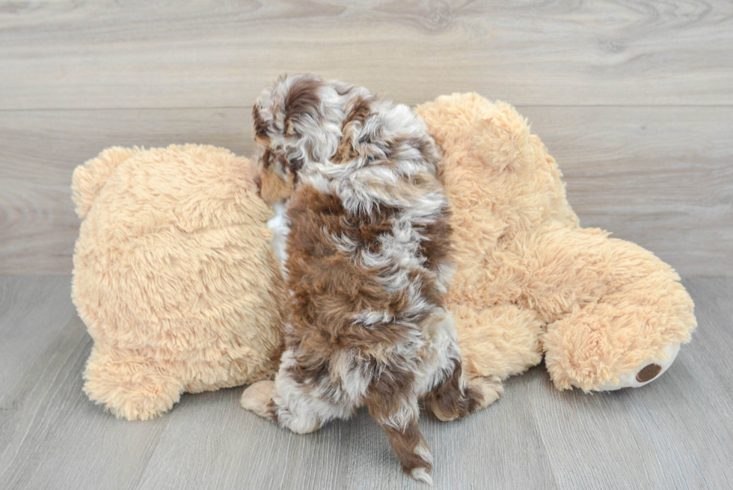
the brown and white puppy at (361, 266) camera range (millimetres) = 524
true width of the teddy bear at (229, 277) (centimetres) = 24.8
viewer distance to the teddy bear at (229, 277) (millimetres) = 587
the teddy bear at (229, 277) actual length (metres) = 0.486
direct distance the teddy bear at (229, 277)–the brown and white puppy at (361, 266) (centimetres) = 12.3
